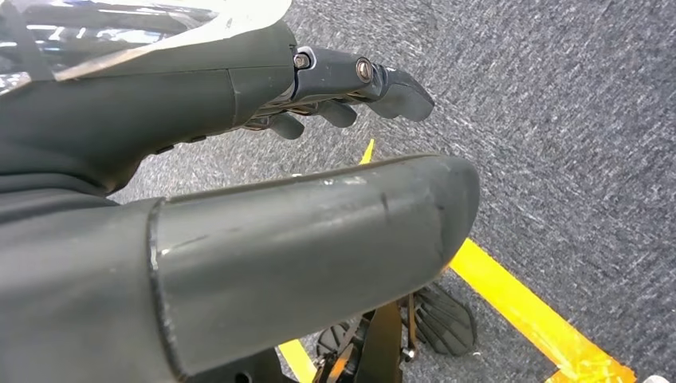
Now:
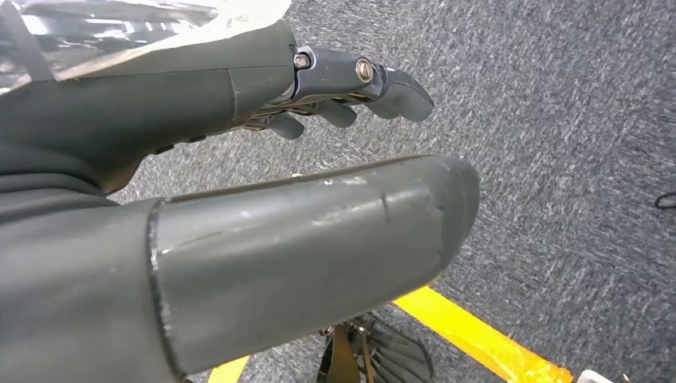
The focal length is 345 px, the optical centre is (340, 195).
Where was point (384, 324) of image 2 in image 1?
[433, 282]
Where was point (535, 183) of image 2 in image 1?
[643, 160]
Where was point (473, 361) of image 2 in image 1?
[521, 337]
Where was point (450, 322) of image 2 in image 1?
[504, 294]
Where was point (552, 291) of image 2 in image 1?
[633, 284]
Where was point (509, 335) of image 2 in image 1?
[570, 320]
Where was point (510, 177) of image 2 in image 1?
[611, 148]
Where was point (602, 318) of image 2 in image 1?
out of view
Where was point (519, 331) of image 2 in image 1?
[582, 318]
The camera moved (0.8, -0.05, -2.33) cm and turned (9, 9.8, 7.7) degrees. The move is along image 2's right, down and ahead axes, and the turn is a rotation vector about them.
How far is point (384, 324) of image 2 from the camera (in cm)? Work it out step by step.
Same point in image 1: (433, 282)
Lens distortion: small
With the camera's turn undone = (433, 282) rotated by (-9, -9.8, -7.7) degrees = (390, 328)
Shift in x = 390 - 384 = 6 px, too small to triangulate
Depth ~ 65.2 cm
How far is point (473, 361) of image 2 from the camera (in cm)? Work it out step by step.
Same point in image 1: (521, 337)
Lens distortion: small
With the camera's turn undone = (521, 337) rotated by (-9, -9.8, -7.7) degrees = (482, 368)
Shift in x = 482 - 473 = 9 px, too small to triangulate
Depth ~ 58.7 cm
